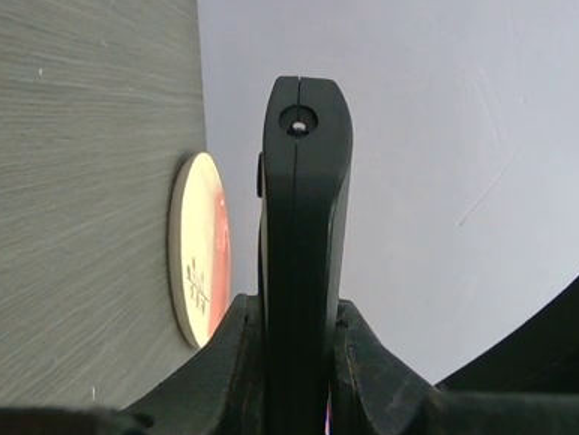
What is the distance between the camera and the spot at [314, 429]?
About 111 millimetres from the camera.
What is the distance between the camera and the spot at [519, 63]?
About 696 millimetres from the camera.
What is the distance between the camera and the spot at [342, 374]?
About 92 millimetres from the camera.
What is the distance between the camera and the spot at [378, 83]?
About 712 millimetres from the camera.
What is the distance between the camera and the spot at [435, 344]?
About 764 millimetres from the camera.
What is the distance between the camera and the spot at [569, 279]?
About 734 millimetres from the camera.
